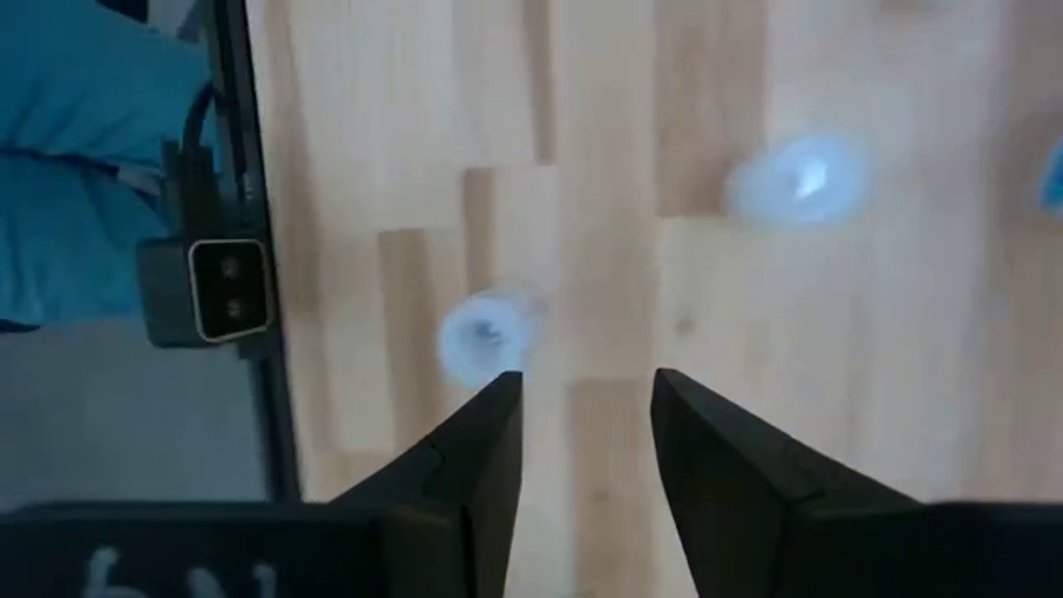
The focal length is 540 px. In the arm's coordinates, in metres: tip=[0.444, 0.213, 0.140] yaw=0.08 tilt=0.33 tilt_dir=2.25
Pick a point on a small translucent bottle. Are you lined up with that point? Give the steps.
Small translucent bottle: at (484, 333)
Spot straight below the gripper: (617, 315)
Offset right in the picture ~ -0.060 m
Offset up in the picture ~ -0.008 m
Picture right, in the arm's axes = (cos(yaw), sin(yaw)) = (cos(0.08), sin(0.08)) = (0.997, 0.080)
Picture up, in the arm's axes = (-sin(yaw), cos(yaw)) = (-0.080, 0.997)
Move = offset right * picture right + offset up * picture up = -0.060 * (0.997, 0.080) + (-0.008) * (-0.080, 0.997) = (-0.059, -0.013) m
Goal = tip + move = (0.444, 0.213) + (-0.059, -0.013) = (0.385, 0.200) m
Length of the move = sqrt((-0.059)**2 + (-0.013)**2) = 0.060 m
Lined up (within 0.02 m)? 0.060 >= 0.02, so no
